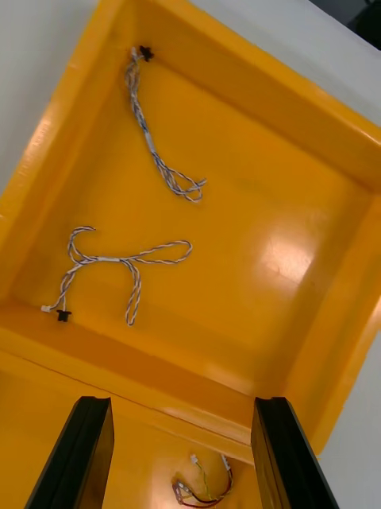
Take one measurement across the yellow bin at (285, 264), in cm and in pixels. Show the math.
True size ≈ 31.9 cm
Opposite edges: (132, 413), (268, 55)
Size in the image = √((268 - 132)² + (413 - 55)²) = 383 px
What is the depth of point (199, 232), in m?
0.322
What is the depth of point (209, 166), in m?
0.319
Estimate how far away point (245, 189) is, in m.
0.328
